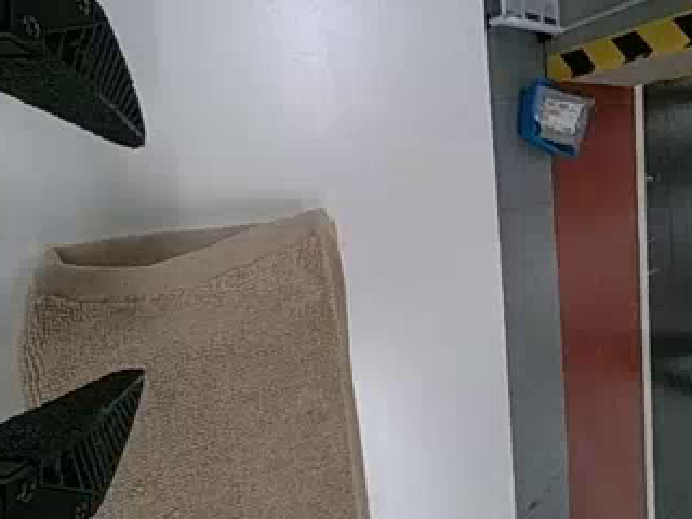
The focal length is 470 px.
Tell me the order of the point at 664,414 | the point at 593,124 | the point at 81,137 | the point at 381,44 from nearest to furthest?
the point at 81,137 → the point at 381,44 → the point at 593,124 → the point at 664,414

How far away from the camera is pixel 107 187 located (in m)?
0.21

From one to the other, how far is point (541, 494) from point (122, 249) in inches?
90.62

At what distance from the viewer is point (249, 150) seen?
0.836 ft

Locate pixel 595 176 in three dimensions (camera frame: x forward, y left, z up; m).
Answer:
(2.262, -1.184, 0.397)

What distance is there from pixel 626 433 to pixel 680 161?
1.68 meters

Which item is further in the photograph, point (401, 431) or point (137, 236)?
point (401, 431)

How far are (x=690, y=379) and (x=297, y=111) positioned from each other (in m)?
3.88

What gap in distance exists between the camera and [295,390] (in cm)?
28.1

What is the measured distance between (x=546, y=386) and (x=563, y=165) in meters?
0.96

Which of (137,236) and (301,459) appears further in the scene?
(301,459)

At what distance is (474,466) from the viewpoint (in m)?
0.38

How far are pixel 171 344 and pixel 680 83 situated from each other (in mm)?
3574

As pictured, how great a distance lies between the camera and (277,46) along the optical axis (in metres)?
0.26

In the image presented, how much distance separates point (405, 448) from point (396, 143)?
0.704ft

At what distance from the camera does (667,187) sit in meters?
2.83

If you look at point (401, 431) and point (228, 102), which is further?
point (401, 431)

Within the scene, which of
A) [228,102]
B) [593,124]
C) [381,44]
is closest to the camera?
[228,102]

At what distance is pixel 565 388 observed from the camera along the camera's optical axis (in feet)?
7.08

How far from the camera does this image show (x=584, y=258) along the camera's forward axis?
7.295 ft

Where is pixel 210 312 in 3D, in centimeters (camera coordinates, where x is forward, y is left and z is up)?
(24.7, 7.2, -2.8)

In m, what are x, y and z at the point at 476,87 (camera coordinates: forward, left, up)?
(0.361, -0.100, 0.132)

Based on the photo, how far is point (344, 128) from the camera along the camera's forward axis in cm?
29.1
